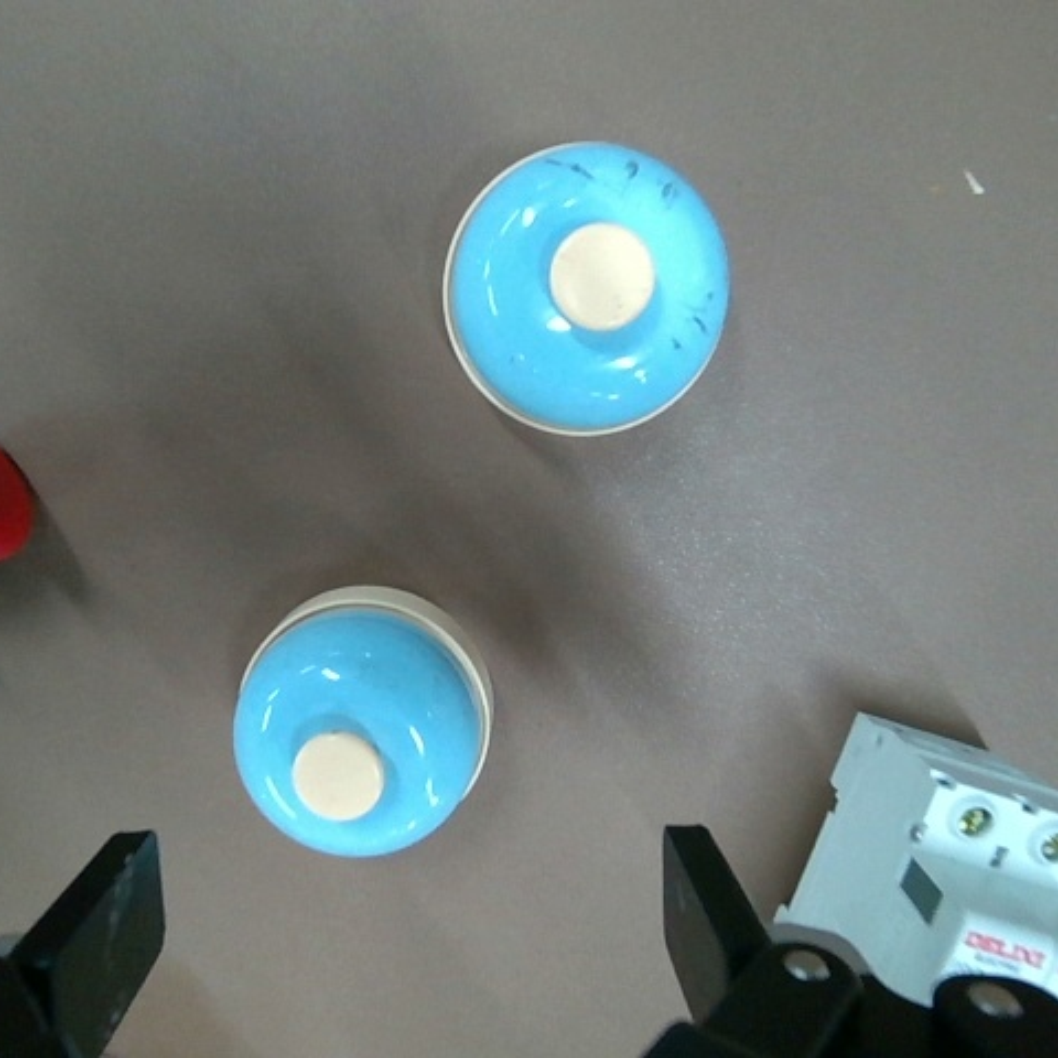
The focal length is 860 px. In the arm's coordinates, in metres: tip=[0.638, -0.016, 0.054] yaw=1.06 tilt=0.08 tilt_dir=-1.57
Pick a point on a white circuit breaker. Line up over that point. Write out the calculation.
White circuit breaker: at (951, 858)
Spot straight below the gripper: (425, 785)
Error right in the picture: about 0.108 m
Error up in the picture: about -0.009 m
Picture right, in the arm's axes = (cos(yaw), sin(yaw)) = (cos(1.06), sin(1.06)) = (0.489, 0.872)
Picture up, in the arm's axes = (-sin(yaw), cos(yaw)) = (-0.872, 0.489)
Move = error right * picture right + error up * picture up = 0.108 * (0.489, 0.872) + (-0.009) * (-0.872, 0.489) = (0.061, 0.090) m
Target = tip + move = (0.638, -0.016) + (0.061, 0.090) = (0.699, 0.074) m
Distance to move = sqrt(0.061^2 + 0.090^2) = 0.109 m
Already lined up (within 0.02 m)? 0.109 >= 0.02, so no
